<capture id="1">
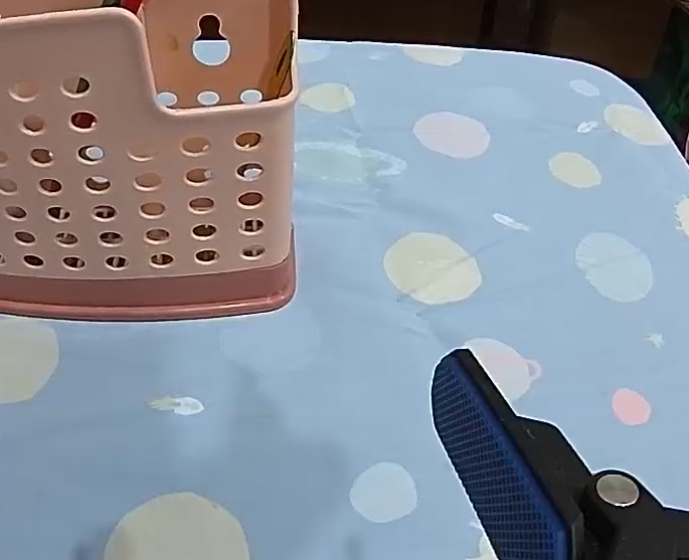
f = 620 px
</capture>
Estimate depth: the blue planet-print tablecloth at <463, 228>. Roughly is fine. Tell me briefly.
Approximately 324 mm.
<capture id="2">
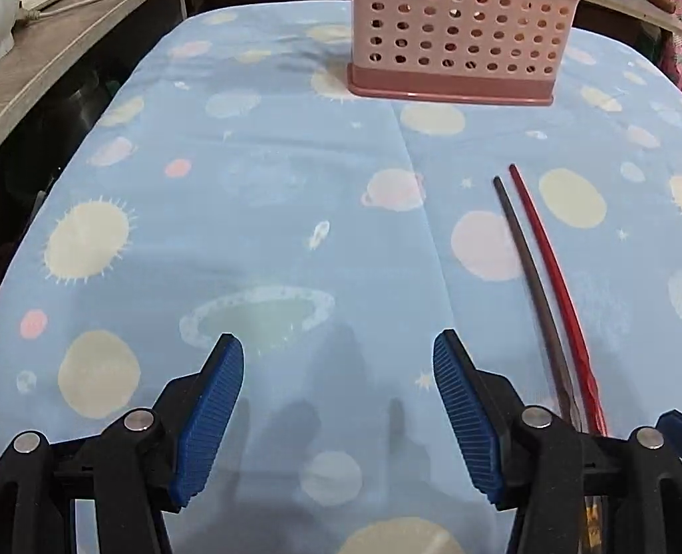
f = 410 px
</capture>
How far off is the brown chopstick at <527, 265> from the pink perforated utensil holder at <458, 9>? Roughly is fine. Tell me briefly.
Looks like 188 mm.
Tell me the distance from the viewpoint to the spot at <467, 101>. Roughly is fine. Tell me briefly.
Approximately 300 mm.
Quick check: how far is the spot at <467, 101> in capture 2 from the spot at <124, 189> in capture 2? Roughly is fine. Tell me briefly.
About 270 mm, straight-line.
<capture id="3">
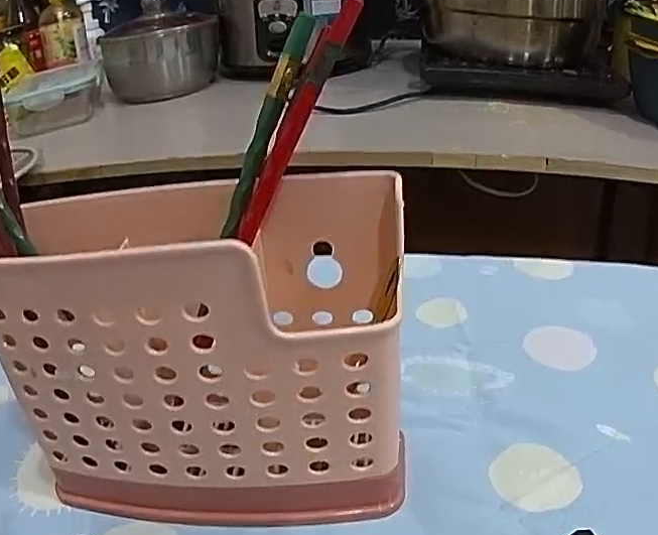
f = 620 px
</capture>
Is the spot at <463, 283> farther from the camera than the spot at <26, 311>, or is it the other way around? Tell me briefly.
I'd go with the spot at <463, 283>.
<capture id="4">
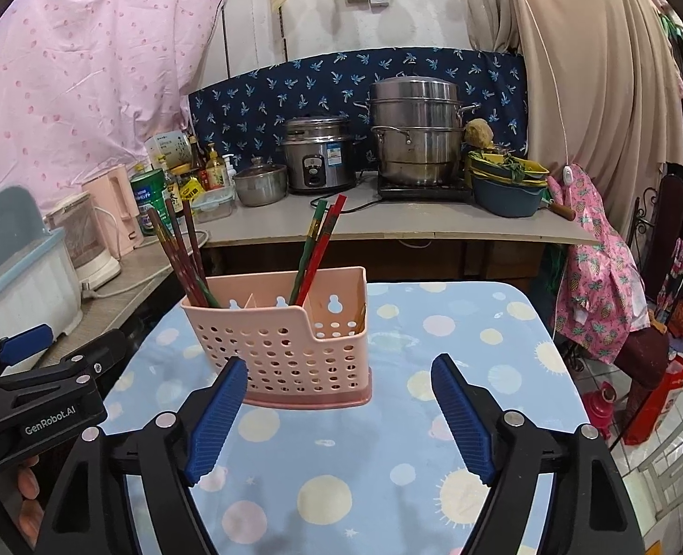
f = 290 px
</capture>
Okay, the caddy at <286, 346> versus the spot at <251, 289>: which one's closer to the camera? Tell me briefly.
The caddy at <286, 346> sits closer.
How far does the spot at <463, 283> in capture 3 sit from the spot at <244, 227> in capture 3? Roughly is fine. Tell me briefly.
Roughly 242 mm.
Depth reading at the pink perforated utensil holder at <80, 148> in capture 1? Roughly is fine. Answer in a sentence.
The camera is 205 mm from the pink perforated utensil holder at <80, 148> in capture 1.
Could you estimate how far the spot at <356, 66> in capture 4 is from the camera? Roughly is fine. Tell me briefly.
906 mm, roughly.
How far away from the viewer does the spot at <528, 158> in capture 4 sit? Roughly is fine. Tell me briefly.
876 mm.
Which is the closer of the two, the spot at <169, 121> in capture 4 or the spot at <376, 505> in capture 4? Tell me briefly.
The spot at <376, 505> in capture 4 is the nearer one.
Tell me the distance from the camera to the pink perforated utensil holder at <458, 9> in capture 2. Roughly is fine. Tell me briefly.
It's 239 mm away.
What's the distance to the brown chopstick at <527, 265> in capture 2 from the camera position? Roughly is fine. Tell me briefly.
Its depth is about 209 mm.
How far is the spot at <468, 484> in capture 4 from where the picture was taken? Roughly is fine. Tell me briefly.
206 mm, roughly.
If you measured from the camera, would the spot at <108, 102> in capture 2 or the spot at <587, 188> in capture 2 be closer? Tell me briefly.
The spot at <587, 188> in capture 2.
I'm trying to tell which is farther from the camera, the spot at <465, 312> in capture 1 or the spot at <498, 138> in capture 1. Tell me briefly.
The spot at <498, 138> in capture 1 is farther.
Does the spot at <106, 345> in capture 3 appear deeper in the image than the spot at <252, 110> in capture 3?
No.
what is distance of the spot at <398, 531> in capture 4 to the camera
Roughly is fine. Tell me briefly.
Close to 179 mm.
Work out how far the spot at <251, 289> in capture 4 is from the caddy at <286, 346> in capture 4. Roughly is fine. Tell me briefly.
approx 84 mm
